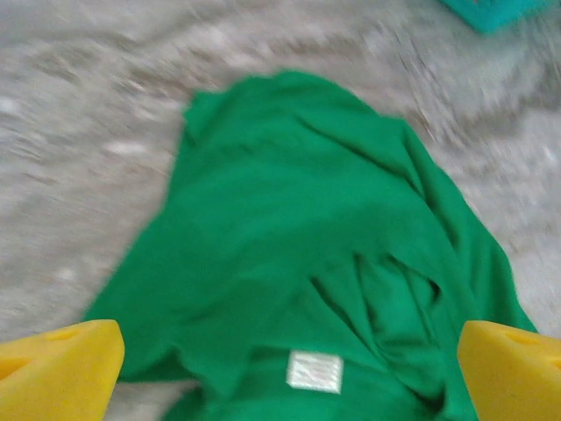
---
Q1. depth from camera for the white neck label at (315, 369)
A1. approx. 21.1 cm

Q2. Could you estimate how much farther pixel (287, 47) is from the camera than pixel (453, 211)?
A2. approx. 10.2 cm

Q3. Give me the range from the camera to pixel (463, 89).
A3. approx. 40.0 cm

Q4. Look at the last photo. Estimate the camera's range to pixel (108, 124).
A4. approx. 30.3 cm

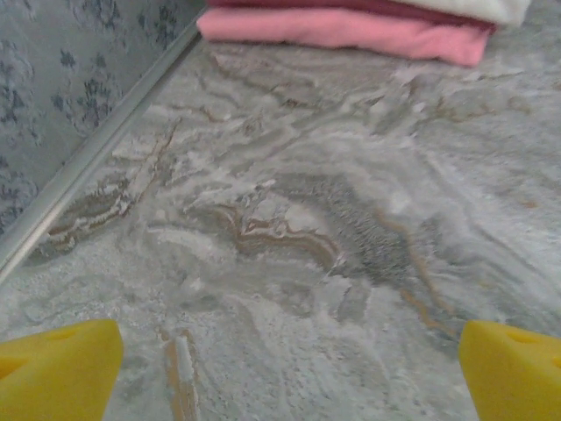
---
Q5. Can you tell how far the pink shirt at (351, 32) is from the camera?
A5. approx. 24.2 cm

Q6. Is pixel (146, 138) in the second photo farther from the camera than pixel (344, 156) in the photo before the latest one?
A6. no

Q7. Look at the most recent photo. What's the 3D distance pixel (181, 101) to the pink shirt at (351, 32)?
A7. approx. 13.0 cm

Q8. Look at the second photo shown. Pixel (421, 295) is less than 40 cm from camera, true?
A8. yes

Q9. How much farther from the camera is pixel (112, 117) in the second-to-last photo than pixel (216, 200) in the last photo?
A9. 10.9 cm

